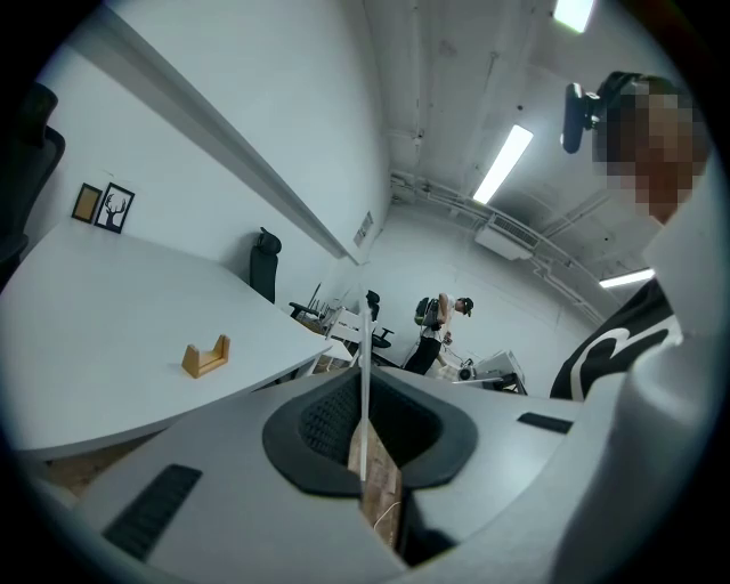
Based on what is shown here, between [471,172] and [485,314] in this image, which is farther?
[485,314]

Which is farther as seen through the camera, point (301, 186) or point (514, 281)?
point (514, 281)

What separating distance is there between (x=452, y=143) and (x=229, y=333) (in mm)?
2627

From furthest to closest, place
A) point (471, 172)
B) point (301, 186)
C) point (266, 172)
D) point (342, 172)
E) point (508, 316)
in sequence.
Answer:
point (508, 316), point (471, 172), point (342, 172), point (301, 186), point (266, 172)

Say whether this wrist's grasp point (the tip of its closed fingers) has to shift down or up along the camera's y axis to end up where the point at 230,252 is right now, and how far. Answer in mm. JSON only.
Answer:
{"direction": "up", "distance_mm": 312}

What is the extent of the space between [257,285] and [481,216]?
3198 mm

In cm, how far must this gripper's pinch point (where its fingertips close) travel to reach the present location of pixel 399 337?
297.3

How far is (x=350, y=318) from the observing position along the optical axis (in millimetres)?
1300

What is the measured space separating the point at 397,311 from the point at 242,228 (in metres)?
2.557

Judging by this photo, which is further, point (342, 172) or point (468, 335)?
point (468, 335)

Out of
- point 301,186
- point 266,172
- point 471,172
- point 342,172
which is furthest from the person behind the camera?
point 471,172

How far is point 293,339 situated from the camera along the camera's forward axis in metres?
0.602

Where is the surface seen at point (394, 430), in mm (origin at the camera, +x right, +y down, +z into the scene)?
(17, 76, 77)

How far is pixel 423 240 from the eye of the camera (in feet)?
9.942

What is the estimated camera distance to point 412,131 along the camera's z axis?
154.7 centimetres

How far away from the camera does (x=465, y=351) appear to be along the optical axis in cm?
266.3

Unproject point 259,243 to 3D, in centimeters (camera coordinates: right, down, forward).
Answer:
(-75.1, -33.5, 111.9)

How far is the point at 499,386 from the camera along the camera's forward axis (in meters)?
0.196

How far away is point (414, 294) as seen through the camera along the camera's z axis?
2.955m

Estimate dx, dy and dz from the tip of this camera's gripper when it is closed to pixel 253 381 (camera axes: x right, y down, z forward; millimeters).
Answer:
(-233, 137, 186)

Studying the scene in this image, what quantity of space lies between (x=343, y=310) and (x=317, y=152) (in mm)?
1257

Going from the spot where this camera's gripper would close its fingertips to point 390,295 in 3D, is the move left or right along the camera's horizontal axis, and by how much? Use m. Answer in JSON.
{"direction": "right", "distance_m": 0.479}

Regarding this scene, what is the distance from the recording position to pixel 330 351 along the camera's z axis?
137.8 centimetres

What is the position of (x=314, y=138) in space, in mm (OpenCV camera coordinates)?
(-359, -1114, 1003)

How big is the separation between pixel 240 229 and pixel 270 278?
437 mm

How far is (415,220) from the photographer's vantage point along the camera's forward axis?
3.090m

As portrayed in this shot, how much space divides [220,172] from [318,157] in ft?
2.449
